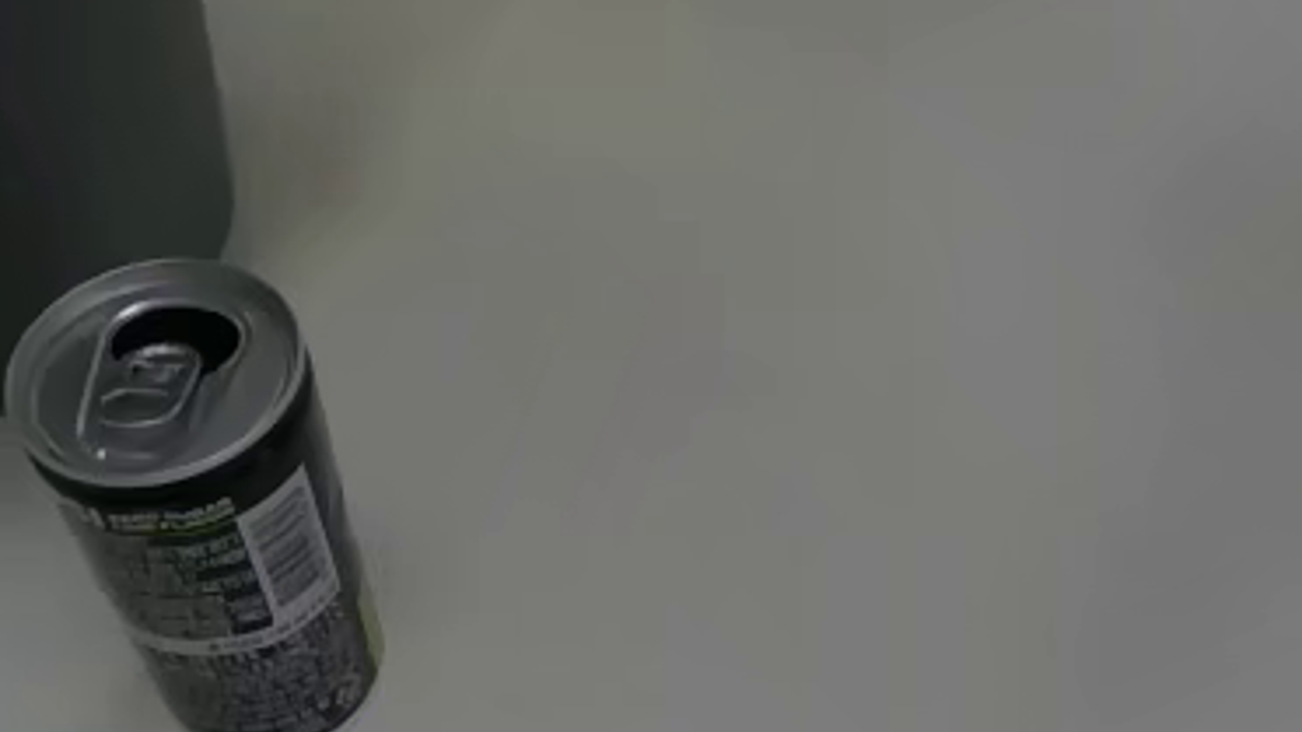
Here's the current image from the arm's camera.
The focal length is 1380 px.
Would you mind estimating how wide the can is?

Close to 4.8cm.

